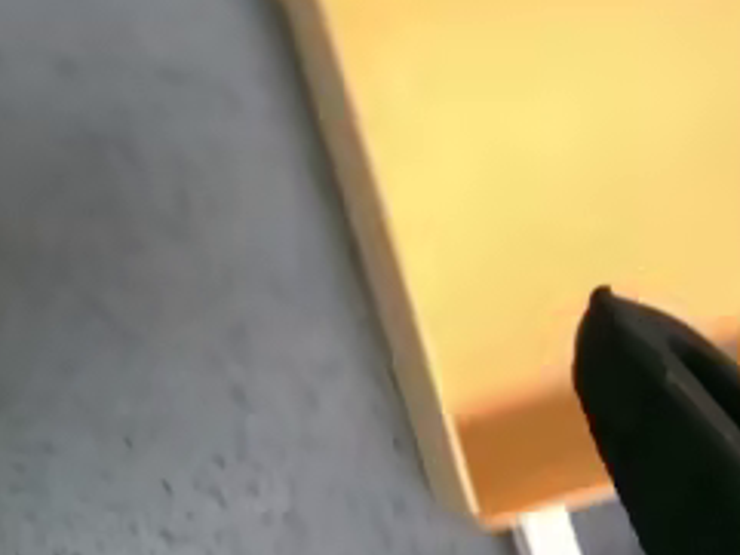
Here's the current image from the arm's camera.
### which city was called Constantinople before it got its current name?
Istanbul was formerly called Constantinople.

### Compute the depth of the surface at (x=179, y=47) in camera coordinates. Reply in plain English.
It's 36.1 cm away.

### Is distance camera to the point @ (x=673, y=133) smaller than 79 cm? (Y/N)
Y

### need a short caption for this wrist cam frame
A dark gripper tip over a yellow-orange object on a grey surface.

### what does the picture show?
A blurry close-up of a flat yellow-orange object with a paler edge on a speckled grey surface, with a black gripper finger coming in from the right and a bit of something white at the bottom.

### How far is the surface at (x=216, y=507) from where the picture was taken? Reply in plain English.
It's about 33.8 cm away.

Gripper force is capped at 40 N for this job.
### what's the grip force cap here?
The gripper force is capped at 40 N.

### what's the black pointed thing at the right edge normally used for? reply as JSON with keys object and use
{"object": "gripper finger", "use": "grasping and holding objects"}

